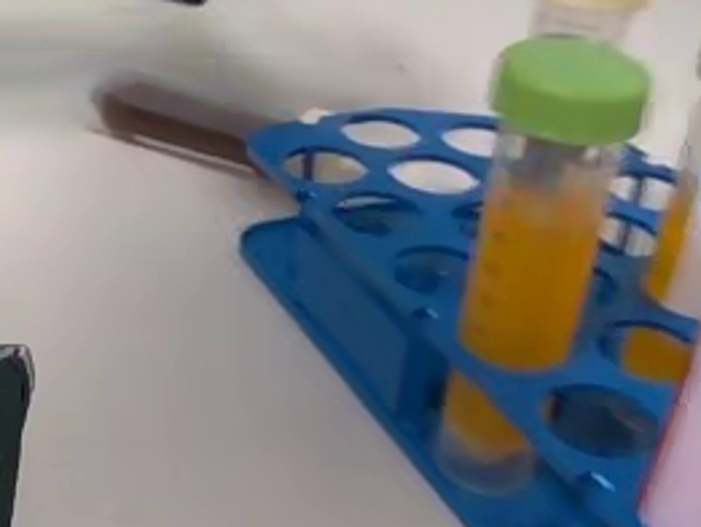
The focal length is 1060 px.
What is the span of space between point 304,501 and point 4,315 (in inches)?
4.84

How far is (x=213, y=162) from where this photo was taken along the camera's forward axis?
425mm

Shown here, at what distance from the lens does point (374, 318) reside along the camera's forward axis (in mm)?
330

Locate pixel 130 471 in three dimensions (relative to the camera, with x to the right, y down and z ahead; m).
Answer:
(-0.059, 0.056, 0.280)

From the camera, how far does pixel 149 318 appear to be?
341mm

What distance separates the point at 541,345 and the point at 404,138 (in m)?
0.180

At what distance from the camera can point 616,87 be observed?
235mm

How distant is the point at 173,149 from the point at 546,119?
23.1cm

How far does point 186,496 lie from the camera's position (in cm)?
27.6

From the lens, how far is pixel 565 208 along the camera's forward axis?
0.246 metres

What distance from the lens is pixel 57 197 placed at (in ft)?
1.319

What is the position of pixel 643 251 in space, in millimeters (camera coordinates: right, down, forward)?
(93, -3, 347)

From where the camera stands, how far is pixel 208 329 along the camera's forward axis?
1.110ft

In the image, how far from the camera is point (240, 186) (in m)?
0.419

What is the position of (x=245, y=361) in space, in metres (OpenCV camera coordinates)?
(-0.032, 0.030, 0.327)
